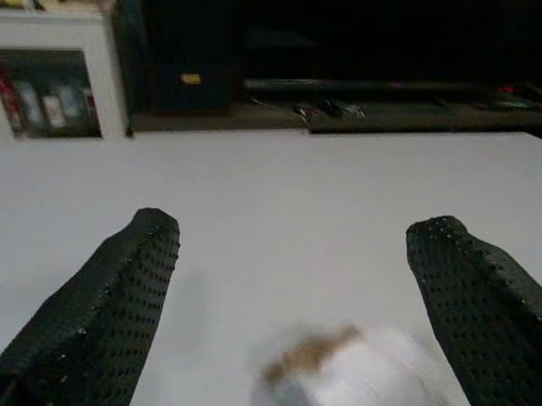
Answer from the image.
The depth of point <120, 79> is 102.4cm.
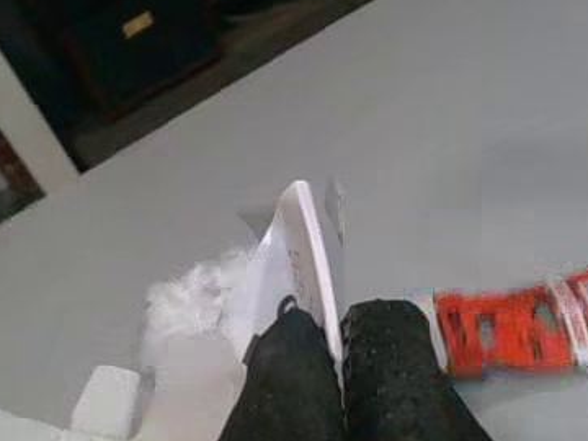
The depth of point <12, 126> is 101.4cm.
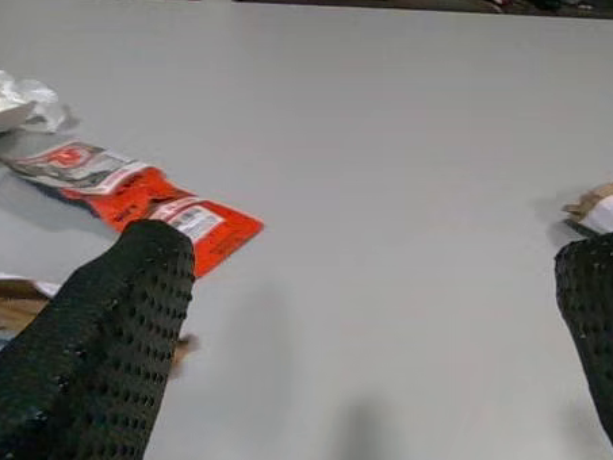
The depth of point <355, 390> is 20.3cm.
